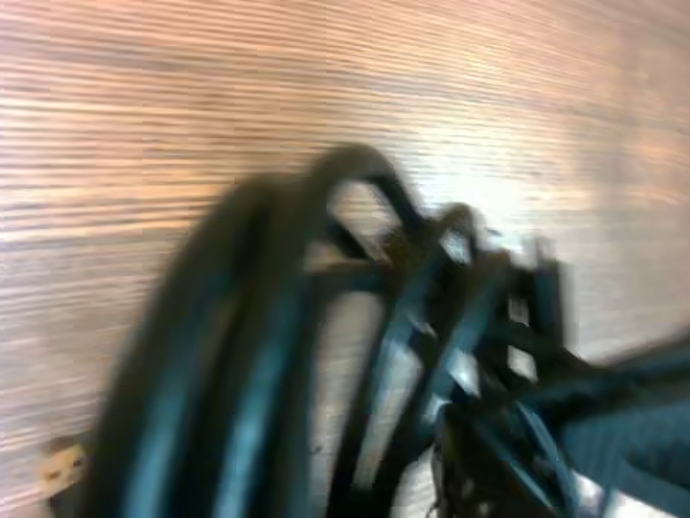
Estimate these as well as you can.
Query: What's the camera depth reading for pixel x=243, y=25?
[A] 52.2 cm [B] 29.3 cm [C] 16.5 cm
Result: [C]
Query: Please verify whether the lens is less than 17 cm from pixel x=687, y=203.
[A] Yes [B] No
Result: [B]
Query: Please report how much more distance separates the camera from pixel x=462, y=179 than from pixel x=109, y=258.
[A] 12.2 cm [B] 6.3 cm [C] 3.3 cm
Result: [B]
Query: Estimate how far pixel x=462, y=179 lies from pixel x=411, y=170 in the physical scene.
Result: 2.9 cm
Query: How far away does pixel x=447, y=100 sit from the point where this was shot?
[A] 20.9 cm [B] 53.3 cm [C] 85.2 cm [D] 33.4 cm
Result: [A]
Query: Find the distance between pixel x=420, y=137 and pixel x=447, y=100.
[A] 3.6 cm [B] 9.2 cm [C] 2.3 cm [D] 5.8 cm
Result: [C]
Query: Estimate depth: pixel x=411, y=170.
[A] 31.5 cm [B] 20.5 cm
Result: [B]
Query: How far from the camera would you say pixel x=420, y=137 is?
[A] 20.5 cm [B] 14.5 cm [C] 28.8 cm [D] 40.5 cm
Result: [A]
